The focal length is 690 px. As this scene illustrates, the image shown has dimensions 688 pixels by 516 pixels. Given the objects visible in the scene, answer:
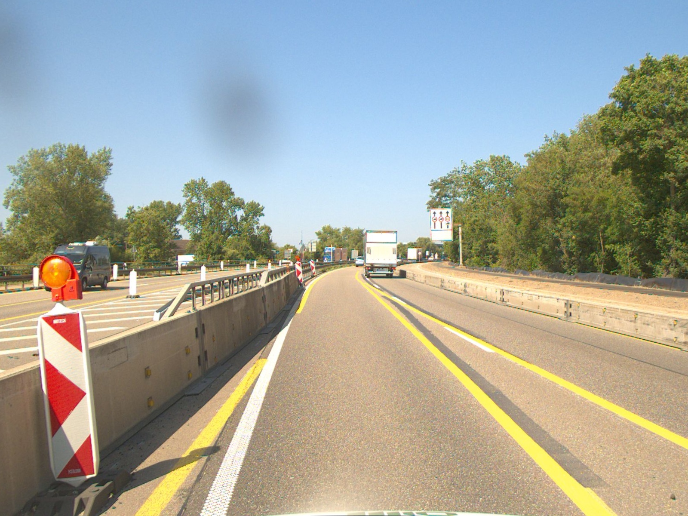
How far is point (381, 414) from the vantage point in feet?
22.7

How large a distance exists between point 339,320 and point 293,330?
2499 millimetres

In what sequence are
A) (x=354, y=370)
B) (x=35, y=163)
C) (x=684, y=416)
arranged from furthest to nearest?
(x=35, y=163)
(x=354, y=370)
(x=684, y=416)

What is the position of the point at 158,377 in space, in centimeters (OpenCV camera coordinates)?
(-186, 114, 702)

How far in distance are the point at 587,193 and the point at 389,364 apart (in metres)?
34.1

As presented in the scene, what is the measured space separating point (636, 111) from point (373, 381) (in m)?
27.4

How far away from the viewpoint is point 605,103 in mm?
32841

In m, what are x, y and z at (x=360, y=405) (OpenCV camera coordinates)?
(0.18, 1.48, 7.35)

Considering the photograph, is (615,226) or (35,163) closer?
(615,226)

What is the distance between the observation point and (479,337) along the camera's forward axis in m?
13.6

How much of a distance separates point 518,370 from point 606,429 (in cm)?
335

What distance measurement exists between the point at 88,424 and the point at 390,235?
46266 mm

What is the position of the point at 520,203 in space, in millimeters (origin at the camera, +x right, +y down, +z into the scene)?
(13947, -4116, 54459)

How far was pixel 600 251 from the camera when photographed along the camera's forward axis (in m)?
41.3

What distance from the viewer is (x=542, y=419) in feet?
21.7

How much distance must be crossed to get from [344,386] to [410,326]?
752cm

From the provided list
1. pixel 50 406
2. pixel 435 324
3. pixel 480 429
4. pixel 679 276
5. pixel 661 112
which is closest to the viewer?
pixel 50 406

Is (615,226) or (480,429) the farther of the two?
(615,226)

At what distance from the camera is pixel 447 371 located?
9.53m

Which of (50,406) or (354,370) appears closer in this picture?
(50,406)

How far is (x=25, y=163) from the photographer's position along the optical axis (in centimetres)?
6185

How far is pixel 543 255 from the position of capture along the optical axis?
53200 mm

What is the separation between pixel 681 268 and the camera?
32054 mm
